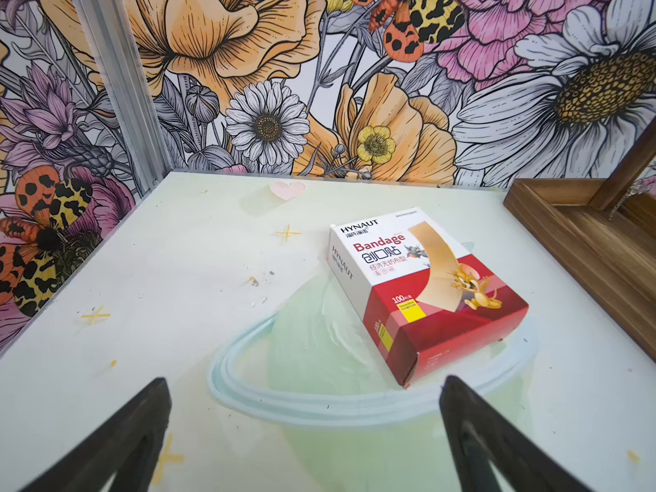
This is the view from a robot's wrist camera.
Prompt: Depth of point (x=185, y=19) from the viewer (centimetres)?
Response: 32.5 cm

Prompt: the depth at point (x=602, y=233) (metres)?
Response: 0.368 m

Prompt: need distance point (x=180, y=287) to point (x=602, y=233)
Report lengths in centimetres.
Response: 49.8 cm

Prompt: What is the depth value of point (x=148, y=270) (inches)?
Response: 10.7 in

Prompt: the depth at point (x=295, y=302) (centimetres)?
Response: 25.5 cm

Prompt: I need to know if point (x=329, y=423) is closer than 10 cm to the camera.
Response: no

